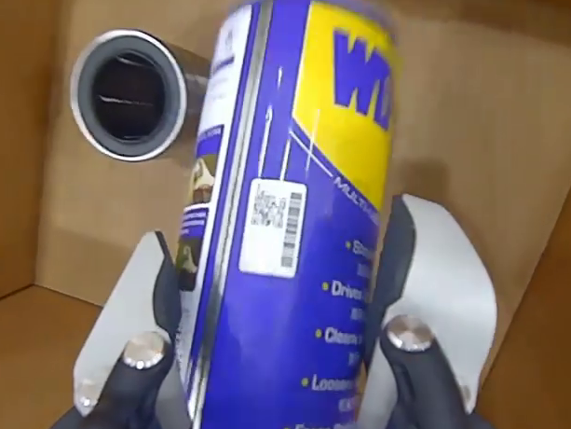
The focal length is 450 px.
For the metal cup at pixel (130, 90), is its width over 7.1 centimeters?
no
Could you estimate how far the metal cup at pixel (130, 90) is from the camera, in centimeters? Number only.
18.7
